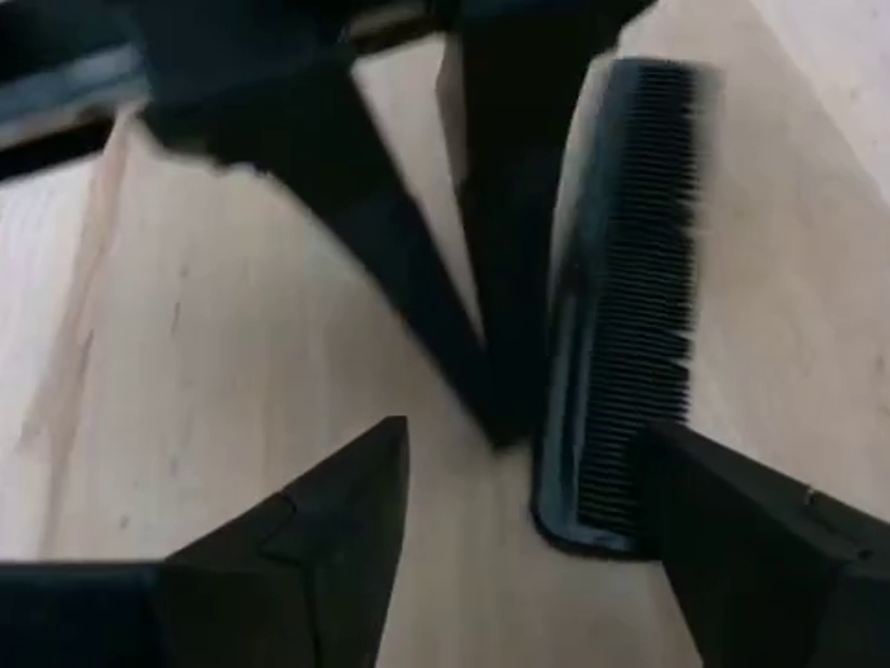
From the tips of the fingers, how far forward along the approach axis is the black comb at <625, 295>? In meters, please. Approximately 0.02 m.
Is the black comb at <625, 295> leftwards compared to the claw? No.
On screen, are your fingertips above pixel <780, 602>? Yes.
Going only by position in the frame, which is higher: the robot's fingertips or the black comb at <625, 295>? The black comb at <625, 295>.
